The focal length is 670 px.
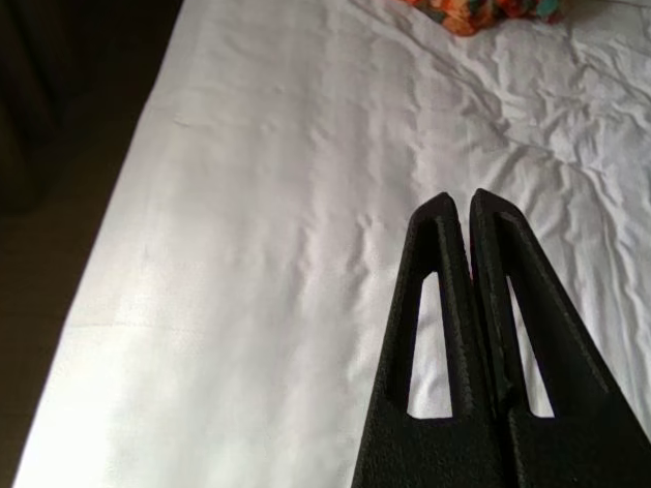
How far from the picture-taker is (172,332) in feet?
2.283

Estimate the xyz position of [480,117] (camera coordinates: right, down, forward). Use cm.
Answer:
(21.3, -17.4, 89.4)

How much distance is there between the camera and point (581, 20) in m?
1.016

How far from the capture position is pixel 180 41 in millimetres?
960

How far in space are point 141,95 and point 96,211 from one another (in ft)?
1.188

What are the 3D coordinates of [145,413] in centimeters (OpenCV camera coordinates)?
(-16.7, 15.9, 64.7)

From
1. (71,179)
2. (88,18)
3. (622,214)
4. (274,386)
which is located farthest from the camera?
(88,18)

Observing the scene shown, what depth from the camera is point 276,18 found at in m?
0.991

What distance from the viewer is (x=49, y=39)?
5.137 feet

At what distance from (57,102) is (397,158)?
1.056m

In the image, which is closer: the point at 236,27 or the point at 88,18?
the point at 236,27

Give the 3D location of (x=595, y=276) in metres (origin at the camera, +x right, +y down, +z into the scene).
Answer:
(0.316, 0.038, 0.746)

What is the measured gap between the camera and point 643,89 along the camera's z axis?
928mm

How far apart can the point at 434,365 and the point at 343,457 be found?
0.422ft

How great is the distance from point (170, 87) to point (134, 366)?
40.0 cm

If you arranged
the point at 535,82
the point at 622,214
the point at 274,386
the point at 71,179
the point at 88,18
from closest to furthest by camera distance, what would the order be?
the point at 274,386, the point at 622,214, the point at 535,82, the point at 71,179, the point at 88,18

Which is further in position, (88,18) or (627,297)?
(88,18)

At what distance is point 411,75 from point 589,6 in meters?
0.353

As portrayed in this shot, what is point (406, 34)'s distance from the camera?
98.3cm

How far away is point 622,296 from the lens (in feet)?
2.401

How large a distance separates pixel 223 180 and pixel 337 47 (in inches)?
11.37

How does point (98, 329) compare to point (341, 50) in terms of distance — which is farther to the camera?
point (341, 50)

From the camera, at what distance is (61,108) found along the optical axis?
1612 millimetres
